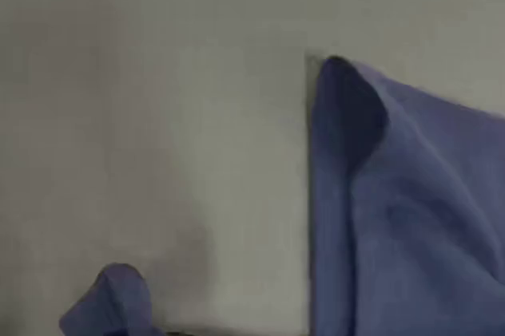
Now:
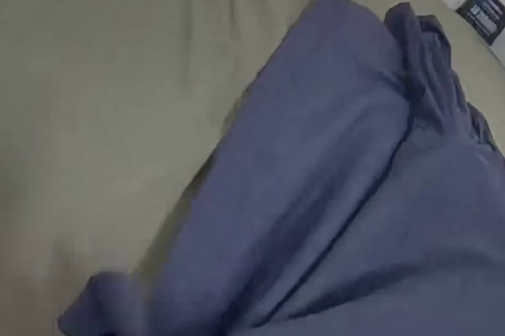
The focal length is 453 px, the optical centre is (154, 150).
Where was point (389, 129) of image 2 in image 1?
out of view
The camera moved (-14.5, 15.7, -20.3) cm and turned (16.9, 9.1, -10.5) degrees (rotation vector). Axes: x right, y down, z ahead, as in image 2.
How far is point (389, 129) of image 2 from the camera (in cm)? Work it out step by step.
Match in image 1: out of view, so can't triangulate
Depth by eye ≈ 28.3 cm
